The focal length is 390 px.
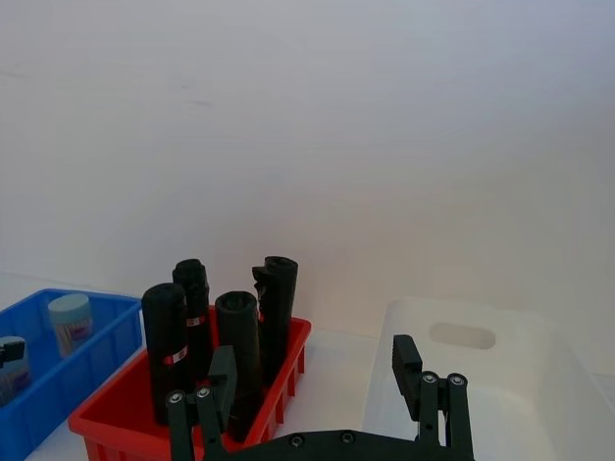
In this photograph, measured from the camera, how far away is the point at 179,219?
2.170ft

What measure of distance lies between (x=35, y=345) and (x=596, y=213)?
0.799 metres

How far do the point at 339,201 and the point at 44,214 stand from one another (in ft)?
1.936

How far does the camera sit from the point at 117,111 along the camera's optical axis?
0.628 meters

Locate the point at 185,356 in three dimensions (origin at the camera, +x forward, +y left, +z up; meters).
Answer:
(0.421, 0.133, -0.138)

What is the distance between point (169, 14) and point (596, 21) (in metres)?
0.538

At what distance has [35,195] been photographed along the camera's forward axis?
736mm

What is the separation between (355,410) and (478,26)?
48.3 cm

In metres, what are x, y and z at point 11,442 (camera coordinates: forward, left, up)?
(0.381, 0.296, -0.213)

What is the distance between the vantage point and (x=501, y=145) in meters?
0.486

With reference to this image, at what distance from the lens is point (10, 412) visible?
37.2 cm

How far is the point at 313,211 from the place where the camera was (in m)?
0.588

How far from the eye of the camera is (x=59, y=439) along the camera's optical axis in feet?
1.385

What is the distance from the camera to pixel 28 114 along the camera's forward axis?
0.679 metres

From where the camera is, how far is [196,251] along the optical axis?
0.674 metres

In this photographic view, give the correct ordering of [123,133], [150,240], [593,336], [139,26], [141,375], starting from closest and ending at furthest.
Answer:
[141,375] < [593,336] < [139,26] < [123,133] < [150,240]

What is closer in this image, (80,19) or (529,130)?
(529,130)

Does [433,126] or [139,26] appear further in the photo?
[139,26]

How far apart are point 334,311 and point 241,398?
26.3 cm

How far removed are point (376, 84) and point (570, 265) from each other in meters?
0.349

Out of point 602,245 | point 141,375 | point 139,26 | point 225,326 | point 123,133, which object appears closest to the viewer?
point 225,326

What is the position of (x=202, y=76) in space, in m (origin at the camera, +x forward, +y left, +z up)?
(0.570, 0.156, 0.229)
